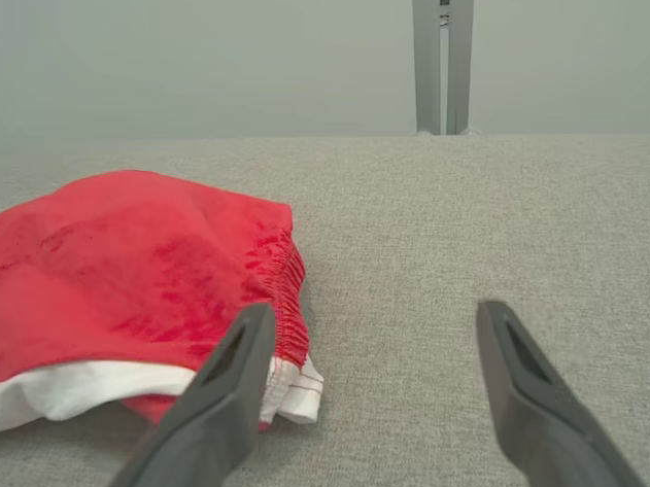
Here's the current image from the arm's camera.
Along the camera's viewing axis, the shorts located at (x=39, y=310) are 22.6 cm out.
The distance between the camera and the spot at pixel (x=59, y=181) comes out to 44.5 cm.
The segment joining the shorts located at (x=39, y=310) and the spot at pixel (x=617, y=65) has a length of 71.5 cm.
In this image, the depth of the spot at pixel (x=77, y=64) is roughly 84.2 cm.
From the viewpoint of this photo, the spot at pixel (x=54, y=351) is 19.6 cm away.
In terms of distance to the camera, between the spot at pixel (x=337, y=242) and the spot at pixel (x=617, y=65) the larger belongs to the spot at pixel (x=617, y=65).
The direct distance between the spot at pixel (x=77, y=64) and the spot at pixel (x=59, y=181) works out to 48.8 cm.
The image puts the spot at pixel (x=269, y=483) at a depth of 19.3 cm.
